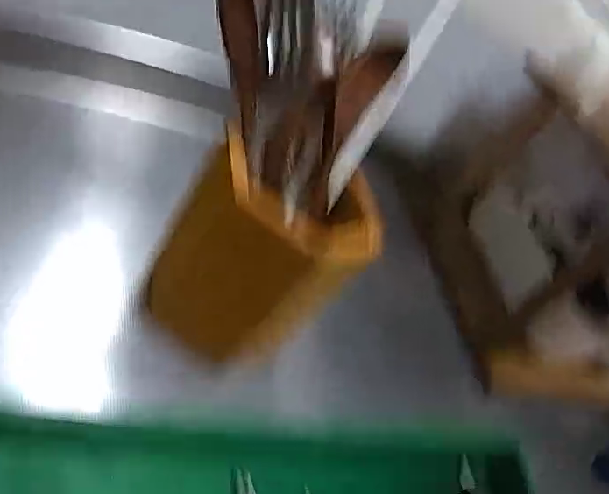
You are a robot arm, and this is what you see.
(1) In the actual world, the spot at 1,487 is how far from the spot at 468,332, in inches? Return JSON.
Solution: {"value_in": 14.6}
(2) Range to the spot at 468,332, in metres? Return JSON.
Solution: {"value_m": 0.436}
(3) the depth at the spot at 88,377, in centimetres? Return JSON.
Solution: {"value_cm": 22.8}
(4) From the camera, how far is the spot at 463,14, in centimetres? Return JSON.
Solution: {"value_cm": 41.6}
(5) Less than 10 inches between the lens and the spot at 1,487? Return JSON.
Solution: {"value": true}
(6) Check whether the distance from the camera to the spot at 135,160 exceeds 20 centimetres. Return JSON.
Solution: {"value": true}
